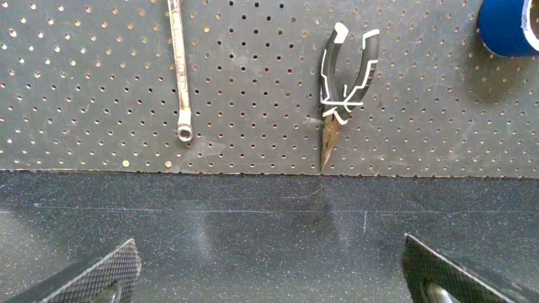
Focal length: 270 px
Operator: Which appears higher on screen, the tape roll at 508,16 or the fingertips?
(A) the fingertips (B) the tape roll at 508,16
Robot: B
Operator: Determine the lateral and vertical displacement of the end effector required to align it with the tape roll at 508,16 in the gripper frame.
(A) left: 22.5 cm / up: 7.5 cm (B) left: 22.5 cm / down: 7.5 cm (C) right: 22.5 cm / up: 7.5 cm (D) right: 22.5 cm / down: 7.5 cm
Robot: C
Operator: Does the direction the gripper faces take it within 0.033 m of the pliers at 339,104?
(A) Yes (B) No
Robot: B
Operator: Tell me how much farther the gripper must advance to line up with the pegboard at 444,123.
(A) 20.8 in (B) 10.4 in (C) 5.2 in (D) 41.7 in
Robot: B
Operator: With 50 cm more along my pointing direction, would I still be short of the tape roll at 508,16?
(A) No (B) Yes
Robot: A
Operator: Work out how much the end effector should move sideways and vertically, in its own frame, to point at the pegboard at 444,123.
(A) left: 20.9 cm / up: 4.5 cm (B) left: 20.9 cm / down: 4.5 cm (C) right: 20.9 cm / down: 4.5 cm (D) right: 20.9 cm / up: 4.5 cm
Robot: C
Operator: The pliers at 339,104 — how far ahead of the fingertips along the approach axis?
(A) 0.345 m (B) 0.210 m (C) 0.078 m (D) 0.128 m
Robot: B
